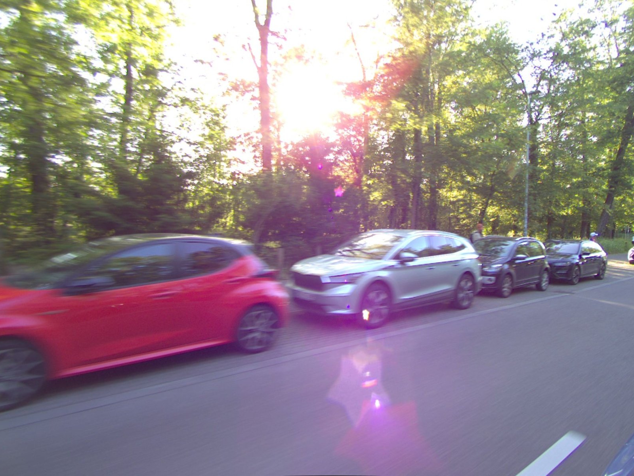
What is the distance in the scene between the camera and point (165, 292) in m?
4.41

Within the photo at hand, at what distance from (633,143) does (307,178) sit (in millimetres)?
32214

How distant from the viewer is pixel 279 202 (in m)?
12.1

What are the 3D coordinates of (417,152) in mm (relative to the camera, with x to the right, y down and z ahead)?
(4274, -3496, 16433)

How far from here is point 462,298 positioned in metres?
8.37

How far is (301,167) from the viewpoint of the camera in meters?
14.0

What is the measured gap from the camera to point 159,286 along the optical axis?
14.4 ft

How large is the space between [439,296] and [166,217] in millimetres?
6310

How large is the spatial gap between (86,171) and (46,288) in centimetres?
1217

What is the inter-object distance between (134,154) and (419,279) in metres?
7.69

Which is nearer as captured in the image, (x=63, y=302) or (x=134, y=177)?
(x=63, y=302)

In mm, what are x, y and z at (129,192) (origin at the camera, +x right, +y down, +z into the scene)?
(-4585, -1079, 9846)

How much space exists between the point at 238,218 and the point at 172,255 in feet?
30.9

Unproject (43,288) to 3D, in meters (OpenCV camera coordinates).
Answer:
(-2.53, 0.45, 3.77)

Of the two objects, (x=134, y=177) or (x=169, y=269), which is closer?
(x=169, y=269)

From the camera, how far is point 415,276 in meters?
7.08

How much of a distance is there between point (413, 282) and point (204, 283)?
12.6 ft

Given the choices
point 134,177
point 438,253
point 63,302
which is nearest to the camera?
point 63,302

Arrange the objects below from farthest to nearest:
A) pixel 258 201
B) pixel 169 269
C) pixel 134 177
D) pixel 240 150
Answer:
1. pixel 240 150
2. pixel 258 201
3. pixel 134 177
4. pixel 169 269

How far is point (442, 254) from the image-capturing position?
7.72 m

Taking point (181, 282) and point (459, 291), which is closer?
point (181, 282)

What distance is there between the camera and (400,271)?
6803 mm

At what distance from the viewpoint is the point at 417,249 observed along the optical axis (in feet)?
26.0
